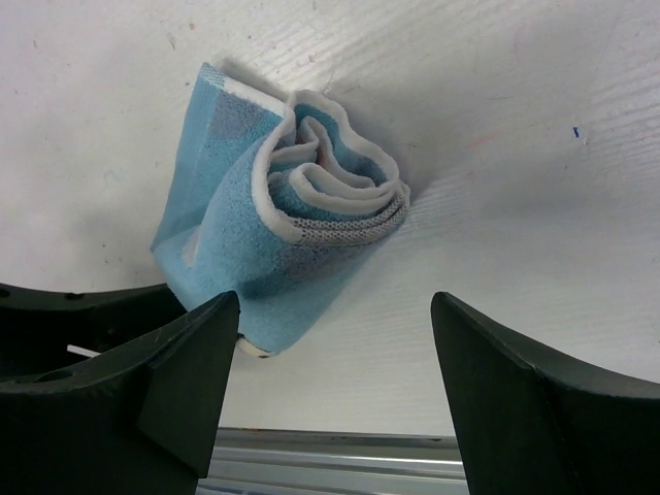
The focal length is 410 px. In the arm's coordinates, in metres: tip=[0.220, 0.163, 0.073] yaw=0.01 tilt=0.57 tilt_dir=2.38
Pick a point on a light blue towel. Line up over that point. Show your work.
Light blue towel: pixel (283, 198)
Going straight down, the gripper lands at: (389, 234)
Gap right in the image ≈ -0.015 m
Gap up in the image ≈ 0.040 m
Image right, in the arm's axes = (cos(yaw), sin(yaw)) = (cos(0.01), sin(0.01)) = (1.000, 0.010)
Image up, in the arm's axes = (-sin(yaw), cos(yaw)) = (-0.010, 1.000)
Move = gap right · image right + gap up · image up = -0.015 · (1.000, 0.010) + 0.040 · (-0.010, 1.000) = (-0.015, 0.040) m
New position = tip + move = (0.220, 0.163) + (-0.015, 0.040) = (0.205, 0.203) m
Length of the move = √((-0.015)² + 0.040²) = 0.043 m
Lined up before moving (within 0.02 m)? 0.043 ≥ 0.02, so no
